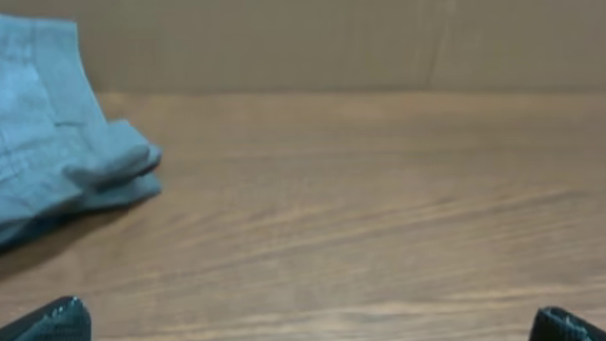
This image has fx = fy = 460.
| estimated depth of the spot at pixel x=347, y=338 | 12.9 inches |
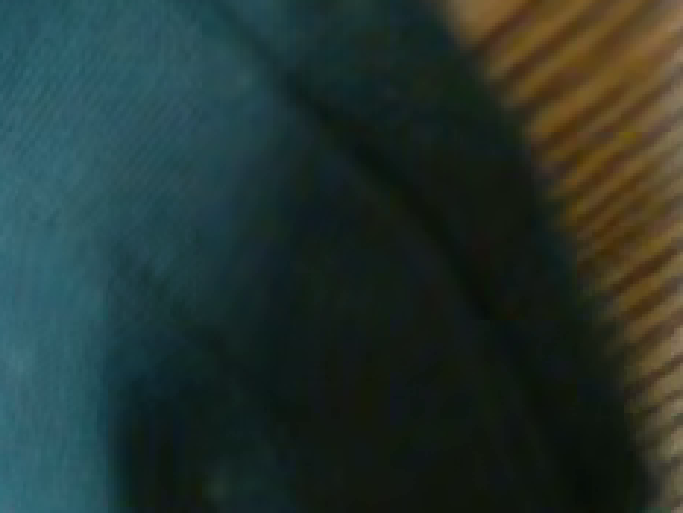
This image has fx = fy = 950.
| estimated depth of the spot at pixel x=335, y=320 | 3.3 inches |
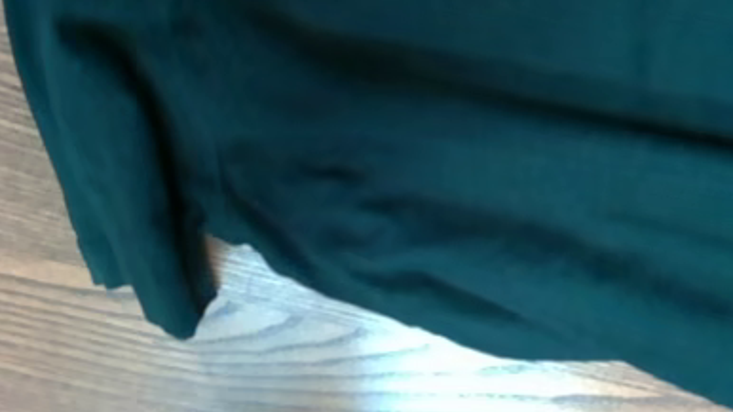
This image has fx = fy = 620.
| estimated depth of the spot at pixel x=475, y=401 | 12.0 inches |
